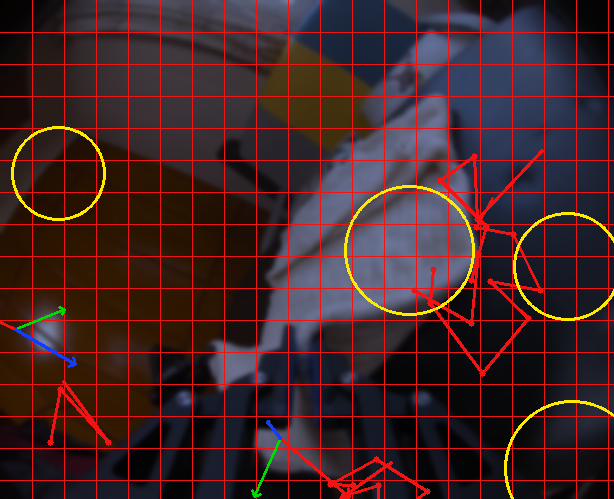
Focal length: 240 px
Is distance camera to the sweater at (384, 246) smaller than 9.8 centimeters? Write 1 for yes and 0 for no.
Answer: 0
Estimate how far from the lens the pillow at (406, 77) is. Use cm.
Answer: Estimated at 50.1 centimeters.
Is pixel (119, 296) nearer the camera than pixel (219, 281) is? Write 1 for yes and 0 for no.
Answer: 1
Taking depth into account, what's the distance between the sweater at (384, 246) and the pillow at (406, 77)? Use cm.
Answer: 67.0 centimeters or so.
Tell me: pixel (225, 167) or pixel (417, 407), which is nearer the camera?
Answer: Pixel (417, 407) is the nearer one.
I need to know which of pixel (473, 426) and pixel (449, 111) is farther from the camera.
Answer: Pixel (449, 111) sits farther back.
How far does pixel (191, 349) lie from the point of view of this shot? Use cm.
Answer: The depth is 121.8 centimeters.
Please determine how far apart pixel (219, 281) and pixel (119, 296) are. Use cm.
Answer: approx 67.8 centimeters
